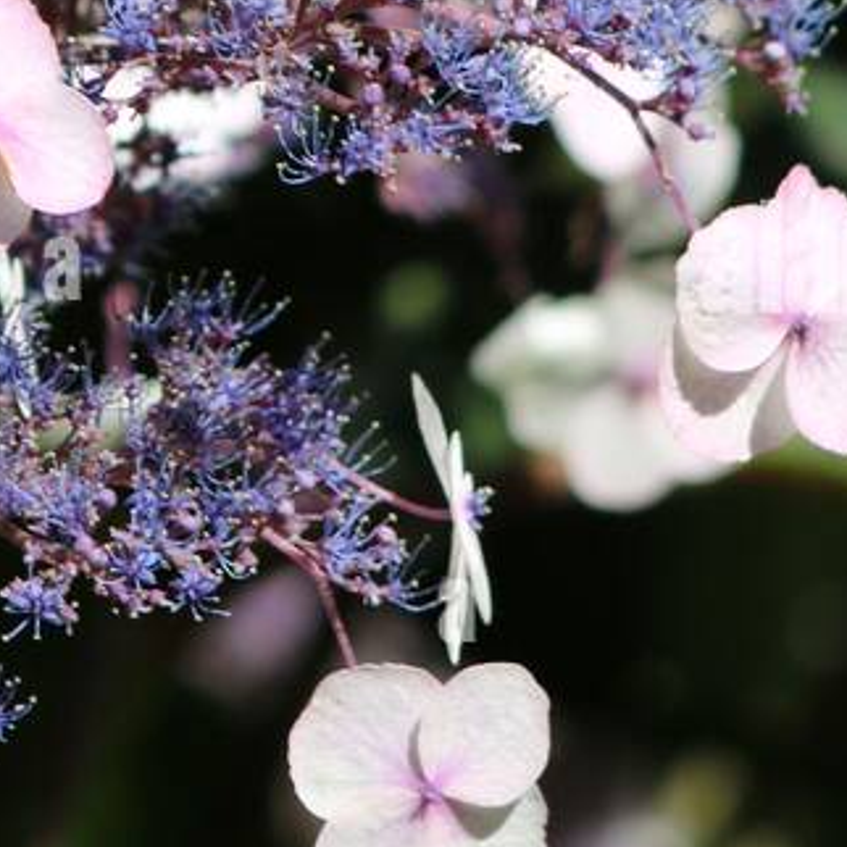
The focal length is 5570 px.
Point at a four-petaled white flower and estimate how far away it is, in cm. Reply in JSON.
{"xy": [779, 327], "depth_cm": 50.2}
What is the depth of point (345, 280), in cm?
80.9
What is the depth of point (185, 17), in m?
0.509
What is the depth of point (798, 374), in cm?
50.3
